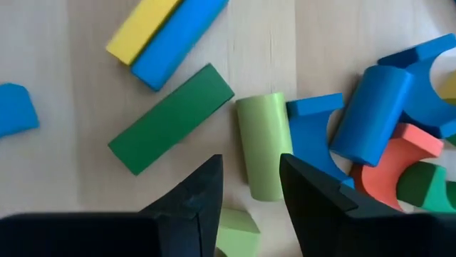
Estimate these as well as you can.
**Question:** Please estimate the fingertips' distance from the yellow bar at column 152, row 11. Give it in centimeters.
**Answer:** 9.3

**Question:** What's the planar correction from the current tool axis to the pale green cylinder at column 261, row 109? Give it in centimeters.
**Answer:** 0.9 to the right, 2.0 up

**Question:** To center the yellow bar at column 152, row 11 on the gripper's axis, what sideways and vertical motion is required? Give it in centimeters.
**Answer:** 4.9 to the left, 7.0 up

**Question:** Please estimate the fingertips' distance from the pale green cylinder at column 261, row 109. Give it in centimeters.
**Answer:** 3.6

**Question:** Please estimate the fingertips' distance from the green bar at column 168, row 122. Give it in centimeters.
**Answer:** 5.3

